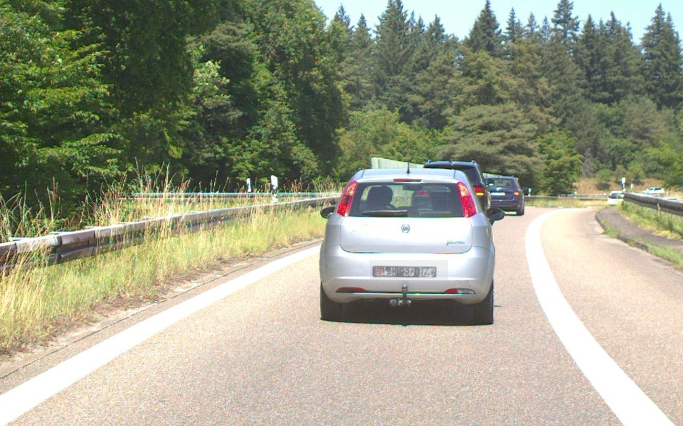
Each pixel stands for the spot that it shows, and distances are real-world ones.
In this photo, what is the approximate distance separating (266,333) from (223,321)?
135 centimetres

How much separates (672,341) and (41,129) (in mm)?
19772

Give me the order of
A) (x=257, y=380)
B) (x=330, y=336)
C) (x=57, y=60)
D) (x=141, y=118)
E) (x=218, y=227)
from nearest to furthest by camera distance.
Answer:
(x=257, y=380) < (x=330, y=336) < (x=218, y=227) < (x=57, y=60) < (x=141, y=118)

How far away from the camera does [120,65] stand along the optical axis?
43.2m

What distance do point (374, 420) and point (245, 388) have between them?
1.60m

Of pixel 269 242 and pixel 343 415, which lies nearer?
pixel 343 415

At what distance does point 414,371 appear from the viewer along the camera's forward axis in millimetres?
14064

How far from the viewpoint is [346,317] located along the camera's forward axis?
684 inches

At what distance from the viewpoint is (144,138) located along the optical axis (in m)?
42.9

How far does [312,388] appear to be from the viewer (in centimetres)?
1293

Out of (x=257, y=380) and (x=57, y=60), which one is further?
(x=57, y=60)

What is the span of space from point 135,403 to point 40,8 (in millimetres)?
20405

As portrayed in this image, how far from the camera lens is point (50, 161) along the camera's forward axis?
1397 inches

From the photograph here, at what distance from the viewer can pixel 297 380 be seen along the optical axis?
13.3 m

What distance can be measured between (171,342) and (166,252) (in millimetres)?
6916

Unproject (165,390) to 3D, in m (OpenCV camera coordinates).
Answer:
(-1.18, 1.19, 12.77)

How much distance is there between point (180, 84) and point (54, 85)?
6832 millimetres

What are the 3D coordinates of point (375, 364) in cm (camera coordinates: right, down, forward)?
(26, 115, 1456)

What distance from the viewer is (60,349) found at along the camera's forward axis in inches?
585

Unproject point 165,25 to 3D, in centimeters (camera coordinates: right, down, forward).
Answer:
(-388, -410, 4179)

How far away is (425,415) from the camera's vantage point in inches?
457

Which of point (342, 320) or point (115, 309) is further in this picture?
point (115, 309)

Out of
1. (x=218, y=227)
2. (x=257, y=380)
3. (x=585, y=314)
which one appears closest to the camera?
(x=257, y=380)
